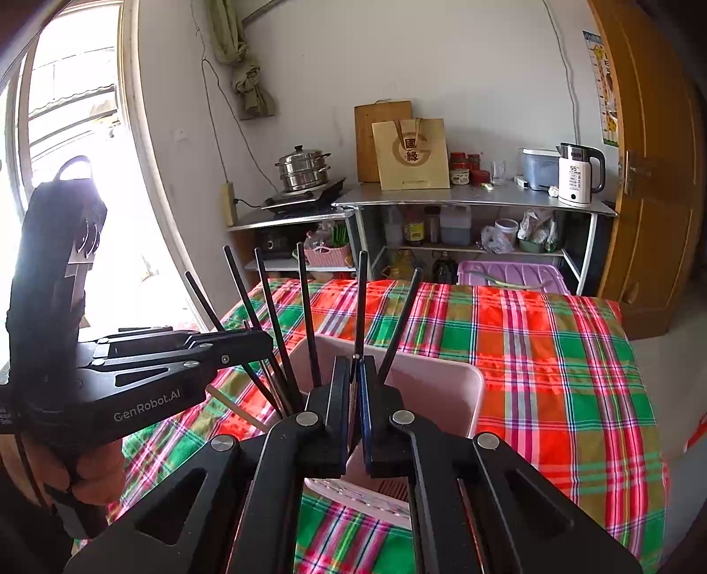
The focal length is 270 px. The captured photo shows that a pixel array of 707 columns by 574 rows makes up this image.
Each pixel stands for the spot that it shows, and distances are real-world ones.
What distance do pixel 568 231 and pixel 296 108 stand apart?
5.350ft

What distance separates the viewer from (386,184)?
3.730 feet

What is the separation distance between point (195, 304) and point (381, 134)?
1248 millimetres

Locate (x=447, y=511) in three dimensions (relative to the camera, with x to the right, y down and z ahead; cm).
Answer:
(2.0, 4.5, 4.1)

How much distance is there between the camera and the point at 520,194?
907mm

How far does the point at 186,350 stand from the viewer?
0.392 ft

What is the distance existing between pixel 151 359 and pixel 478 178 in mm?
1354

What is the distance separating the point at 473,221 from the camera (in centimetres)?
127.3

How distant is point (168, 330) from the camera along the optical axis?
0.152 m

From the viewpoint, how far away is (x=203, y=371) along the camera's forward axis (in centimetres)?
11.0

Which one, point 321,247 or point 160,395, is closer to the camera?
point 160,395

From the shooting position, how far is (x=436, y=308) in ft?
1.421

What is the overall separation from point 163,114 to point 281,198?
77.3 cm

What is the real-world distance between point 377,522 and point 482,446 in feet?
0.699

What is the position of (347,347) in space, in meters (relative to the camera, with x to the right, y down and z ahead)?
(-0.003, 0.041, 0.216)

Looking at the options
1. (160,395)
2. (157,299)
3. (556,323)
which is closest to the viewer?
(160,395)

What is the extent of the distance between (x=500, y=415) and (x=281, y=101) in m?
1.749

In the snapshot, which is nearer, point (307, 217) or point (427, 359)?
point (427, 359)

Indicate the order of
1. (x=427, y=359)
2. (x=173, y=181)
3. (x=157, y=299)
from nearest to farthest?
(x=427, y=359)
(x=173, y=181)
(x=157, y=299)

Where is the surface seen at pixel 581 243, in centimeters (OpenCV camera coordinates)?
(103.8, -24.2, 88.5)

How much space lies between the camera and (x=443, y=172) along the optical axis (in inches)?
40.73

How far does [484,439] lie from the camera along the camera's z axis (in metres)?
0.064

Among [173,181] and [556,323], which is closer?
[556,323]
